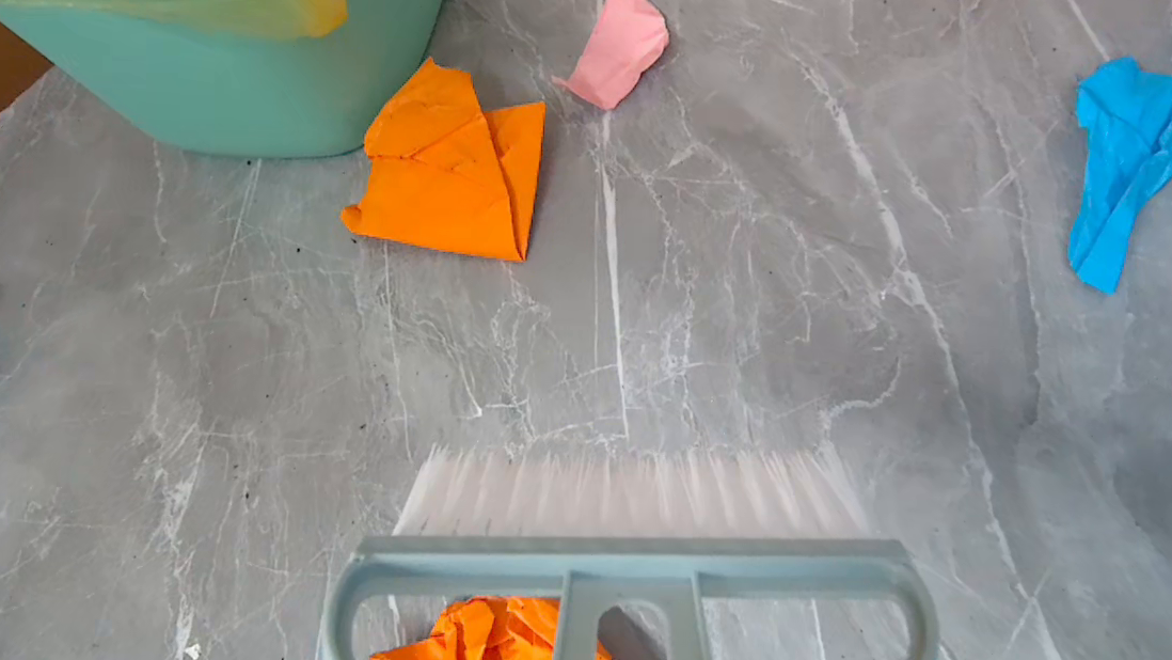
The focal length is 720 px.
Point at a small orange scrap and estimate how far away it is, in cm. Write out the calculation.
Pixel: (448, 197)
Opposite edges: (431, 247), (464, 73)
Size in pixels = sqrt((464 - 431)^2 + (247 - 73)^2) = 177 px
Physical size: about 8.9 cm
Distance from the camera = focal length * physical size / size in pixels = 720 * 8.9 / 177 = 36.2 cm
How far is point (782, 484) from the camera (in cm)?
15.7
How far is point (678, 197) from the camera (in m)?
0.352
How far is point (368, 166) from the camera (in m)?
0.405
